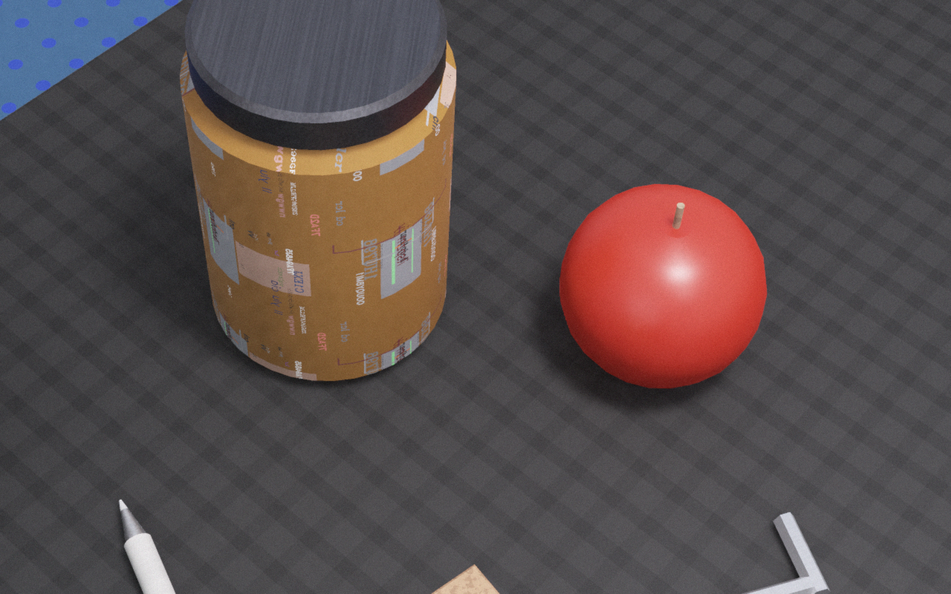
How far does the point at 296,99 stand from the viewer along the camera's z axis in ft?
1.431

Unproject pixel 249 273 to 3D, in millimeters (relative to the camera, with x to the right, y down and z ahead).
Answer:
(-71, -7, 493)

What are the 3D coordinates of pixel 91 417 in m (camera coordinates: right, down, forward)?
(-0.128, 0.040, 0.524)

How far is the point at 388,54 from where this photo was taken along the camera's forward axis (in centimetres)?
44.8

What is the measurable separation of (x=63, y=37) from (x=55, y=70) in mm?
49

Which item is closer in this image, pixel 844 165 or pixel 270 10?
pixel 270 10

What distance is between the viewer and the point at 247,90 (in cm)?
43.7

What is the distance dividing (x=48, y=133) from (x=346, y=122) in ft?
0.684

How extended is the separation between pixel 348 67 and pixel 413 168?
3.7cm

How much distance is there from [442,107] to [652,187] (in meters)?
0.092

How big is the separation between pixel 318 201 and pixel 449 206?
6.7 cm

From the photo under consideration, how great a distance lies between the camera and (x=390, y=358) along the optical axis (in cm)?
53.1

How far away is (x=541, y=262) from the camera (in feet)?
1.878

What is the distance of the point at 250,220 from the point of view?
0.469 metres

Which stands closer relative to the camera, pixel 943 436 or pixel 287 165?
pixel 287 165

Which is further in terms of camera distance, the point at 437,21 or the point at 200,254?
the point at 200,254

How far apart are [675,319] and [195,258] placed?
0.592 ft

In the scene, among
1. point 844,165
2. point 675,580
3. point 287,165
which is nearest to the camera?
point 287,165

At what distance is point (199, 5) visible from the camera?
1.499 ft

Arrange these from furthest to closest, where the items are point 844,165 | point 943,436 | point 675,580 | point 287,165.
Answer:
point 844,165
point 943,436
point 675,580
point 287,165

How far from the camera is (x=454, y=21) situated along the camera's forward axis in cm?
64.6

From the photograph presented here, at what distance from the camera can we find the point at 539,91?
0.625 meters

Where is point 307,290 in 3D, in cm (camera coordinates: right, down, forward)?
(-5.3, -0.2, 49.0)
